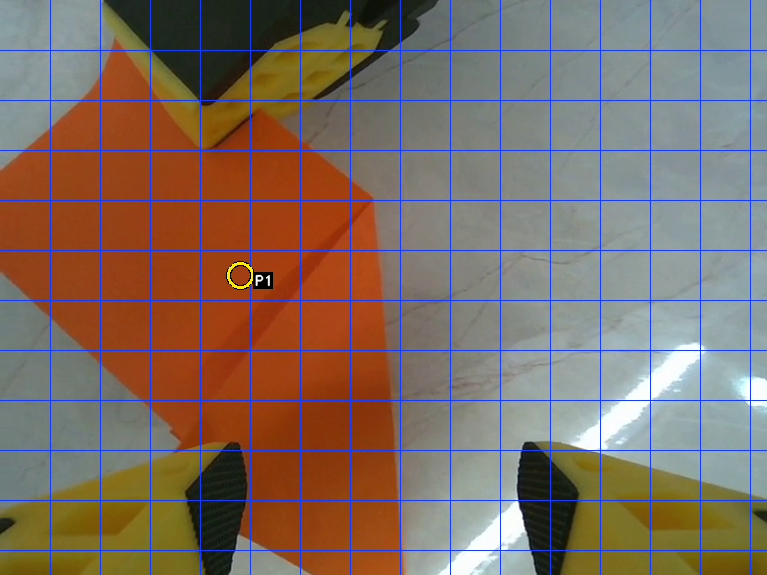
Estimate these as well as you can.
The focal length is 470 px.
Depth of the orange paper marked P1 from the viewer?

0.146 meters

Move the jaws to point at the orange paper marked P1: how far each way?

Left 0.043 meters; up 0.012 meters

